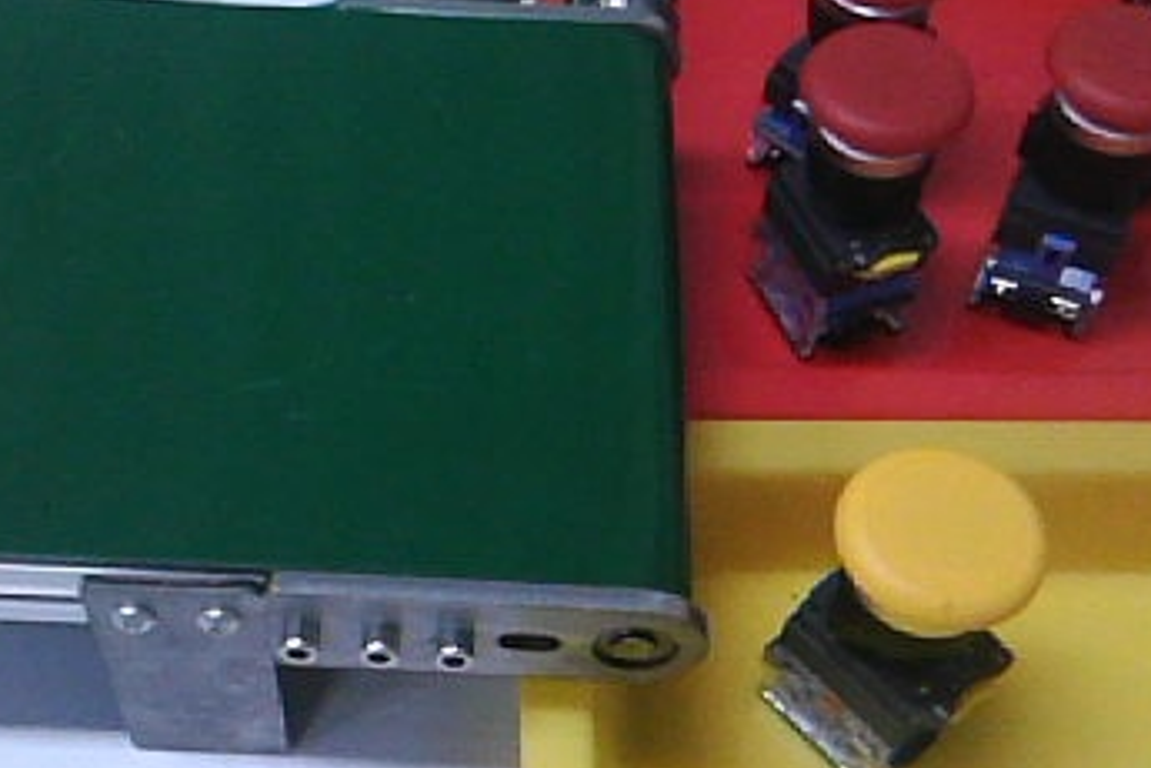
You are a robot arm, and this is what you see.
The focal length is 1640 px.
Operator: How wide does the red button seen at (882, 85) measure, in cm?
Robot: Looks like 3.6 centimetres.
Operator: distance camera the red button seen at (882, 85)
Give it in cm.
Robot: Depth: 35.8 centimetres.
